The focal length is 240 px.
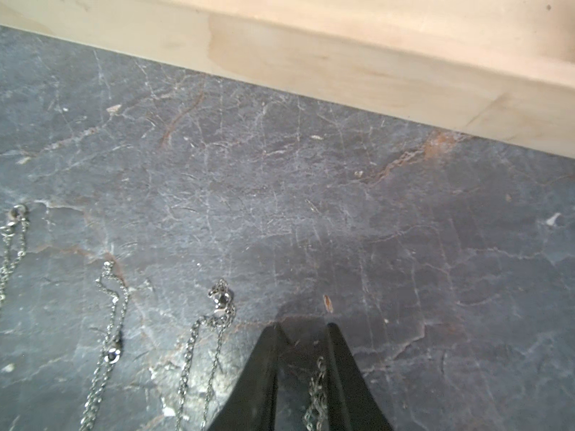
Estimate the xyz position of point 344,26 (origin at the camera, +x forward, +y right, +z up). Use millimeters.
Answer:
(75, 19, 57)

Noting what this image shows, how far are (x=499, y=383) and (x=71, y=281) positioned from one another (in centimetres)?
18.6

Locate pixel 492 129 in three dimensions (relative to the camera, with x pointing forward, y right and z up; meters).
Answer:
(0.096, 0.087, 0.034)

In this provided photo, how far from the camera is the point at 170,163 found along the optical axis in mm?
115

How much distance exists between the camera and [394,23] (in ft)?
0.359

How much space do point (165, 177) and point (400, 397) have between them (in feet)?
0.440

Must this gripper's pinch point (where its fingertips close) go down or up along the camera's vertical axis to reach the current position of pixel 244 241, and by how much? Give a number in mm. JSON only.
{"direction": "up", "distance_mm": 37}

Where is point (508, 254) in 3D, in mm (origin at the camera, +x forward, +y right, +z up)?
(98, 95, -15)

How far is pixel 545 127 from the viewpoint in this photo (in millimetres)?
85

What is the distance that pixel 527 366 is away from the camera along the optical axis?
0.093 m

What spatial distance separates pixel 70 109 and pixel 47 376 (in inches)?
4.46

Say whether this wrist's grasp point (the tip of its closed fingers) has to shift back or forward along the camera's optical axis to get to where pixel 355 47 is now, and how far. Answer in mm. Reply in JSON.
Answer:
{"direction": "back", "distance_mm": 17}

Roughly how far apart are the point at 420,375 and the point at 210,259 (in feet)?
0.325

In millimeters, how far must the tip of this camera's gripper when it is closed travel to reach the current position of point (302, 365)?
11

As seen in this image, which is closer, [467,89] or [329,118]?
[467,89]

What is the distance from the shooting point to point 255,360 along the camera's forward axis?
3.03 inches

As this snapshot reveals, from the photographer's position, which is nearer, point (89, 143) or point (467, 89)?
point (467, 89)

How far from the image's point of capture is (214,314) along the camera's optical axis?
0.351 ft

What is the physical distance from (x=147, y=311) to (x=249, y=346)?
4.7cm

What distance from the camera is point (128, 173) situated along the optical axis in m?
0.117

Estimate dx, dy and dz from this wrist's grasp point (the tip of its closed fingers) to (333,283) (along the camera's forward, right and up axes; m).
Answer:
(0.007, 0.013, 0.021)

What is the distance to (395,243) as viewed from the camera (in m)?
0.102

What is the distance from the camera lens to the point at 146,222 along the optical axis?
11.4cm

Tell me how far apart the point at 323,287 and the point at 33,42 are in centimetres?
18.4
